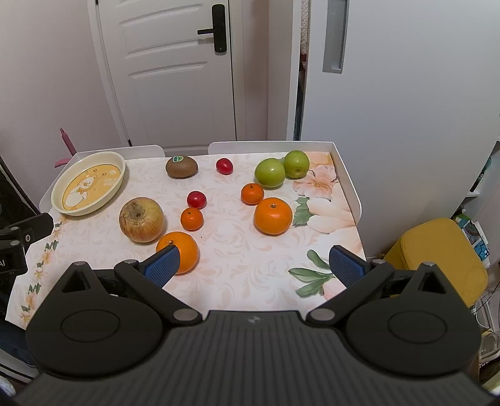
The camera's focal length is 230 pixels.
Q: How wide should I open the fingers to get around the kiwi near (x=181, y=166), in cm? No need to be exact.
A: 4 cm
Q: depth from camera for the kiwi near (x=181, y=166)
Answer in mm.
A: 428 mm
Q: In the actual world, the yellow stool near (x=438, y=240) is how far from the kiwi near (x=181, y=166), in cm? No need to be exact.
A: 91 cm
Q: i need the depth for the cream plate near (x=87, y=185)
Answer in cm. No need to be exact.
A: 43 cm
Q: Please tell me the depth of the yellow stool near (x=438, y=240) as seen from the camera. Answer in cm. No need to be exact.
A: 67 cm
